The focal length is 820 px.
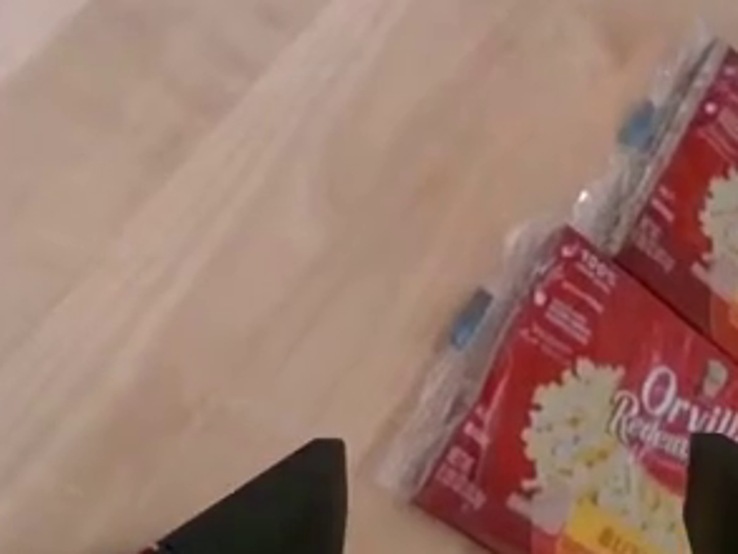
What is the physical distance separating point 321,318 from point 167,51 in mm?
87

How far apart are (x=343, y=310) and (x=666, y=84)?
0.156 m

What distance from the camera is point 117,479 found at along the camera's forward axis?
0.217m

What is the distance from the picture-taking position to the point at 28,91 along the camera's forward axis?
0.744ft

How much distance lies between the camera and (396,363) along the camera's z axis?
24.9 centimetres

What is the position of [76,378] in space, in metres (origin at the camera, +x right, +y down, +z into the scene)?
(-0.076, 0.027, 0.219)

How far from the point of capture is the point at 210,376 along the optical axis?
0.230 metres

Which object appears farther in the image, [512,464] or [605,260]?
[605,260]

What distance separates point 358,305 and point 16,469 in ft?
0.334

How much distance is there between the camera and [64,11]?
233mm

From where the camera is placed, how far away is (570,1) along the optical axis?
0.294 metres

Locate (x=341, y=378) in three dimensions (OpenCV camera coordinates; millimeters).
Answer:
(-8, 30, 242)

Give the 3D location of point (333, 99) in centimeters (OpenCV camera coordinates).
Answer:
(-1.0, -5.4, 25.6)

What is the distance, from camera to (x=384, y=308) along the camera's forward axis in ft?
0.823

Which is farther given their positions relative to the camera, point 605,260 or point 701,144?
point 701,144

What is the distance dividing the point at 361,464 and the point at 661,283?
0.122m

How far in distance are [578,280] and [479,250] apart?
0.033m

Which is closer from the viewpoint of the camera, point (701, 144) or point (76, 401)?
point (76, 401)

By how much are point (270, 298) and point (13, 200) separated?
71 mm

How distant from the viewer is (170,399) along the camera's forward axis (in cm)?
22.5

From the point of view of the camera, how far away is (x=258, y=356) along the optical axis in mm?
236

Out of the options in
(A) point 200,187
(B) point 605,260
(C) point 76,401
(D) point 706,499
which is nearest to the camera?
(D) point 706,499

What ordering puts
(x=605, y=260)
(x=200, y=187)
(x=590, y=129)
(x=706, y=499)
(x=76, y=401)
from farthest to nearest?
(x=590, y=129) > (x=605, y=260) > (x=200, y=187) > (x=76, y=401) > (x=706, y=499)
